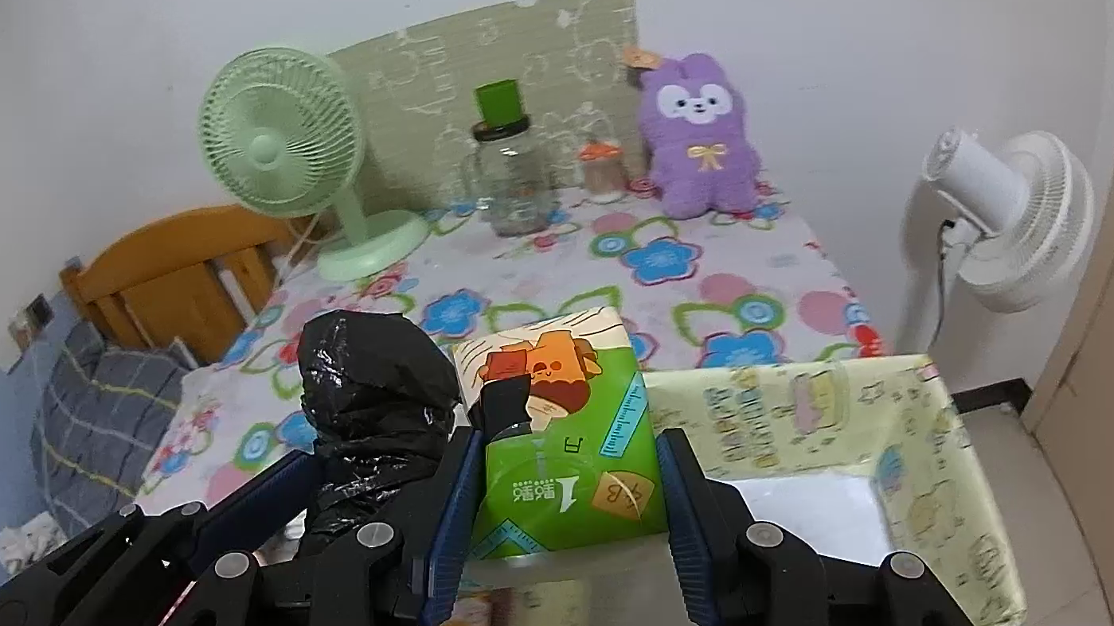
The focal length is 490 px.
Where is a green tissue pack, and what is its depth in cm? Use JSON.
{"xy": [570, 470], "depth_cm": 11.1}
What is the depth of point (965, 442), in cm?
16.0
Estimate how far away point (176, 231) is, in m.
0.724
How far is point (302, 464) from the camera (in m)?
0.130
